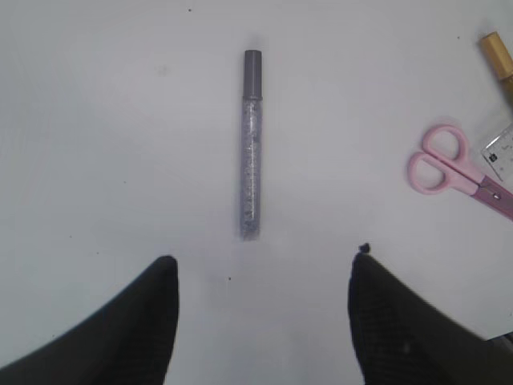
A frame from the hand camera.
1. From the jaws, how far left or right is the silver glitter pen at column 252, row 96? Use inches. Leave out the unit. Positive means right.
-0.3
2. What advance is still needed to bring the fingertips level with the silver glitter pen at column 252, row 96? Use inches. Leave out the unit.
6.5
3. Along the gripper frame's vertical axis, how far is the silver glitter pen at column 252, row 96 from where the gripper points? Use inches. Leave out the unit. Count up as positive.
1.3
